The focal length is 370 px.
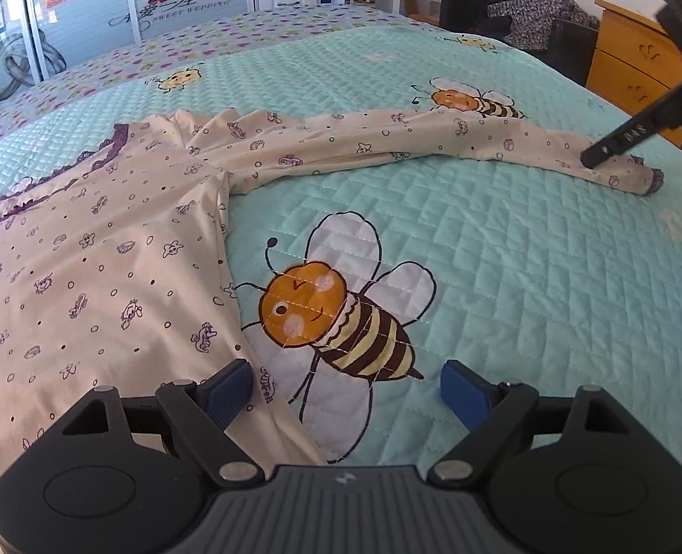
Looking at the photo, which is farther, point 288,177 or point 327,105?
point 327,105

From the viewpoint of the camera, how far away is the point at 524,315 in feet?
0.576

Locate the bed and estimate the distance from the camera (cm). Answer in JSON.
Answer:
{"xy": [498, 248], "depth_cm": 21.0}

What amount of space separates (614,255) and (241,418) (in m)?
0.254

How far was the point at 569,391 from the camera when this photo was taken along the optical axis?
14.4 centimetres

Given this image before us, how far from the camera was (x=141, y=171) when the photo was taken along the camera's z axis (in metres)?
0.276

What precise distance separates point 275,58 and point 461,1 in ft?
3.683

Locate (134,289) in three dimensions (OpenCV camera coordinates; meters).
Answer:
(-0.118, 0.007, 0.186)

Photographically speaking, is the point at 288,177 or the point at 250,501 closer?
the point at 250,501

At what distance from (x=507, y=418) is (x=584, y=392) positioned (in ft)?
0.090

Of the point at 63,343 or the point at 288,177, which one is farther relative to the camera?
the point at 288,177

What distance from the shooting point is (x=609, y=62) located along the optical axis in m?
0.749

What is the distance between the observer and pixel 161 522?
4.3 cm

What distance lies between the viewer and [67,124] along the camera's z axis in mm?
423

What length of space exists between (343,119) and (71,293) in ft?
0.882

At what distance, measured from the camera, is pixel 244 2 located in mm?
1541

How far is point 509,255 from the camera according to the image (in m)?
0.206

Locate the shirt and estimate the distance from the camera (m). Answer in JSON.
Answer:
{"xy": [81, 258], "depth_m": 0.200}

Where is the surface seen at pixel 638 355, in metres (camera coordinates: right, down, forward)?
(0.168, 0.044, 0.153)
